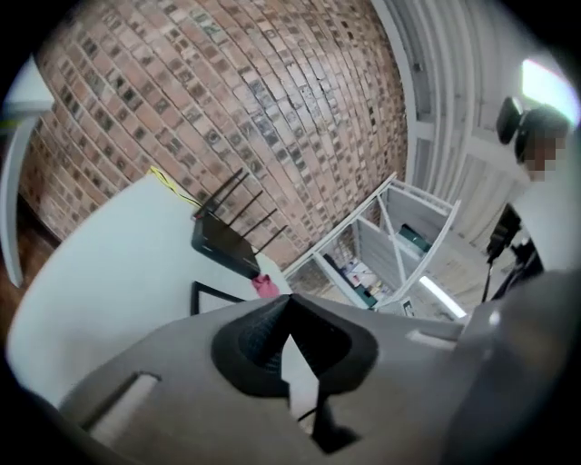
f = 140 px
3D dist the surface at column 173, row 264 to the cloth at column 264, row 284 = 29.8 centimeters.
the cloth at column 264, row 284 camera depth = 44.5 centimeters.
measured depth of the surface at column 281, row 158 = 57.5 centimeters.
